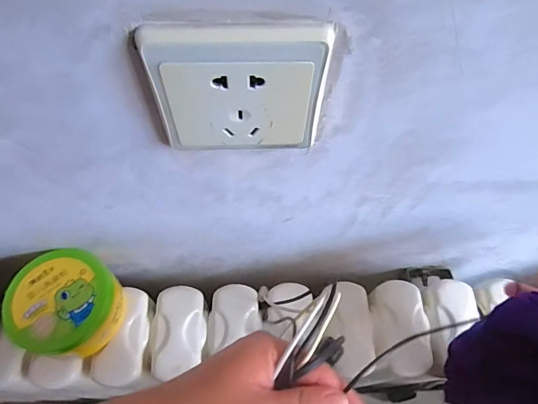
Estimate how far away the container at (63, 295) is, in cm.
39.4
